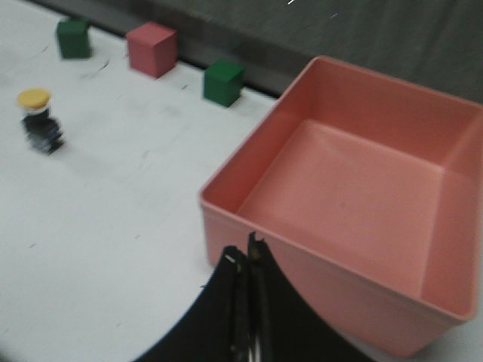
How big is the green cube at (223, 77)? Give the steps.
Real size: about 6.7 cm
Endpoints: (216, 102), (229, 62)
Apparent size = sqrt((229 - 216)^2 + (102 - 62)^2) = 42 px
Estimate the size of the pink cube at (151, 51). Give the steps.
Real size: about 9.5 cm
Endpoints: (150, 22), (153, 76)
Apparent size = sqrt((153 - 150)^2 + (76 - 22)^2) = 54 px
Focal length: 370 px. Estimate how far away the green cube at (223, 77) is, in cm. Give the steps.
Distance from the camera = focal length * real size / apparent size = 370 * 6.7 / 42 = 59.0 cm
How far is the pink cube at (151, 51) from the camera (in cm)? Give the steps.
Distance from the camera = focal length * real size / apparent size = 370 * 9.5 / 54 = 65.1 cm
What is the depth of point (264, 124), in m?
0.425
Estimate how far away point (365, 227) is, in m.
0.445
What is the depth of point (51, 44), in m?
0.700
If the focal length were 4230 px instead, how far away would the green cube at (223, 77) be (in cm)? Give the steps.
Distance from the camera = focal length * real size / apparent size = 4230 * 6.7 / 42 = 674.8 cm
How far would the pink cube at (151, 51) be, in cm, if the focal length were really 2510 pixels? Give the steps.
Distance from the camera = focal length * real size / apparent size = 2510 * 9.5 / 54 = 441.6 cm
